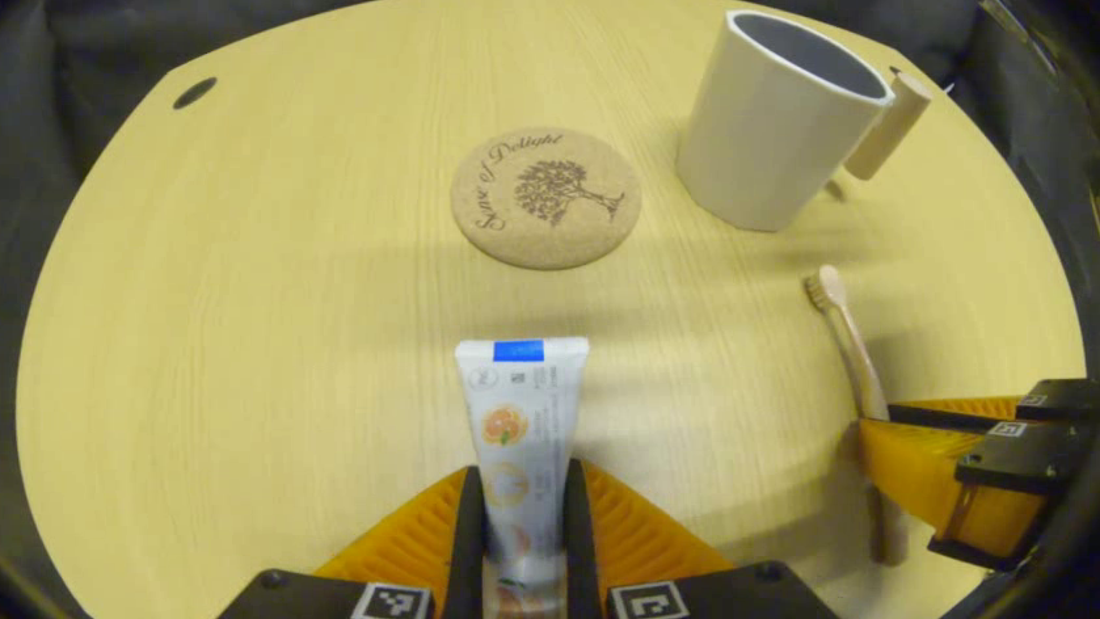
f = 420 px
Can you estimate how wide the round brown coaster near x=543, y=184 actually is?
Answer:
9.8 cm
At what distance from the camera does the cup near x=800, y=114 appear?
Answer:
12.2 cm
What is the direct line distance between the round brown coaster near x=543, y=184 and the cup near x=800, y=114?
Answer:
13.4 cm
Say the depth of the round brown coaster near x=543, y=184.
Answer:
21.2 cm
